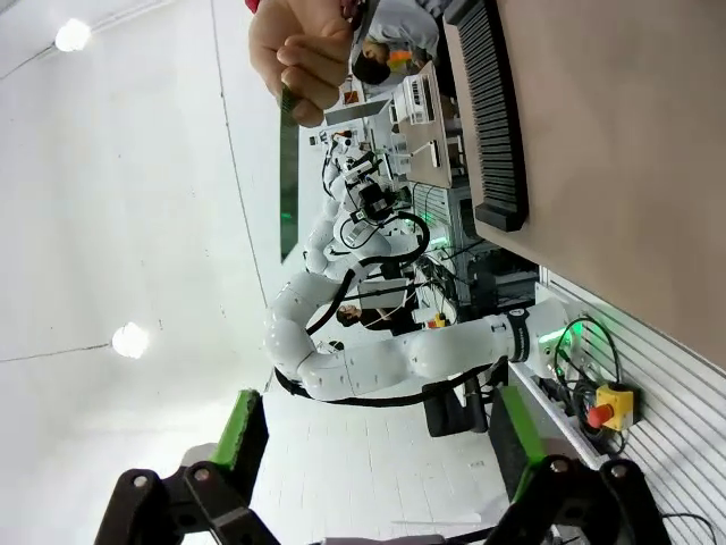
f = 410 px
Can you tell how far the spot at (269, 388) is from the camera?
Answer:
It's about 474.6 cm away.
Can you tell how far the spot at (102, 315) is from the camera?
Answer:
It's about 501.4 cm away.
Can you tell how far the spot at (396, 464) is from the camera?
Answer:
It's about 326.9 cm away.
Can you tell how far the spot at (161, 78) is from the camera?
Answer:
It's about 416.1 cm away.
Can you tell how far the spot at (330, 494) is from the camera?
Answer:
It's about 303.1 cm away.
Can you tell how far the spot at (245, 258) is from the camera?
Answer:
It's about 505.2 cm away.
